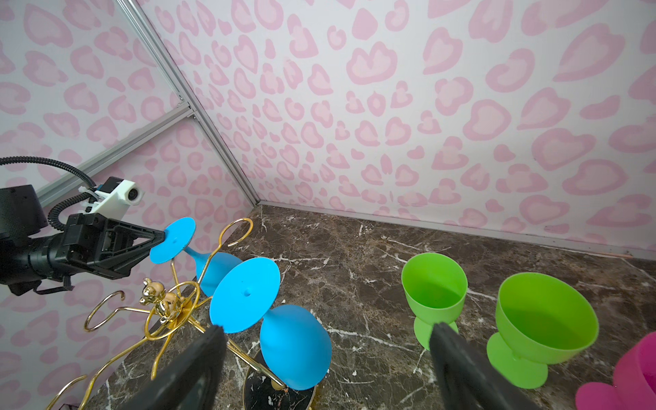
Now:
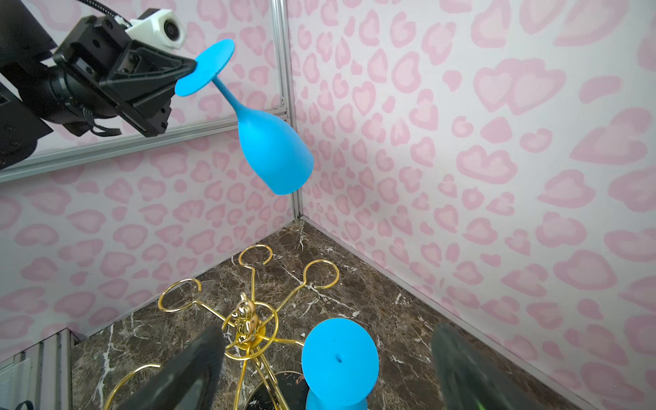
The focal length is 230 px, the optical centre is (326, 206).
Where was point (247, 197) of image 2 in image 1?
[193, 208]
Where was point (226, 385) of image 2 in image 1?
[225, 376]
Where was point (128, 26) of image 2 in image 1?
moved
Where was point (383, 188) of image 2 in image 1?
[307, 136]
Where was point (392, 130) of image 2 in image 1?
[285, 74]
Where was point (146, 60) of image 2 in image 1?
moved
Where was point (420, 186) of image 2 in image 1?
[332, 116]
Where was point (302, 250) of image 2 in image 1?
[266, 231]
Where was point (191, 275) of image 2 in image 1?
hidden
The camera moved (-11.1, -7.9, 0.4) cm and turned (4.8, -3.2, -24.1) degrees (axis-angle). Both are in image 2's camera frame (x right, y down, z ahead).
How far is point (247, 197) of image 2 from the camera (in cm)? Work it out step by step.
Match in image 1: (193, 208)
Lens distortion: small
Corrected for the turn = (193, 208) rotated by (-4.8, 3.2, 24.1) degrees = (216, 176)
Parallax in x = 216 − 247 = -31 px
Pixels from centre = 216 − 326 = -110 px
Depth = (focal length × move right − pixels from centre × move ahead) / parallax = (230 × (-11.1) − (-110) × 0.4) / (-31) = (-2553 − (-44)) / (-31) = -2509 / (-31) = 80.9 cm
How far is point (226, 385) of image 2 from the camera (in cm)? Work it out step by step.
Match in image 1: (225, 376)
Lens distortion: small, but non-square pixels can throw off triangulation
Depth ≈ 47.7 cm
